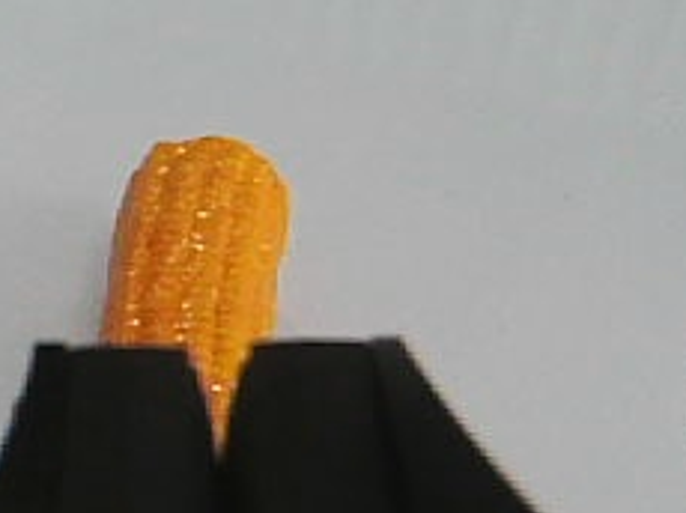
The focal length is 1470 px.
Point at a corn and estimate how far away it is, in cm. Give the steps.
Location: (201, 210)
Opposite edges: (112, 271), (277, 297)
Size in pixels = sqrt((277 - 112)**2 + (297 - 271)**2) = 167 px
Real size ~ 4.2 cm
Distance from the camera = focal length * real size / size in pixels = 1470 * 4.2 / 167 = 37.0 cm
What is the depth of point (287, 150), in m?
0.492
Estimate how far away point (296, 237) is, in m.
0.448
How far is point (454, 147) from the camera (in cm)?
51.1
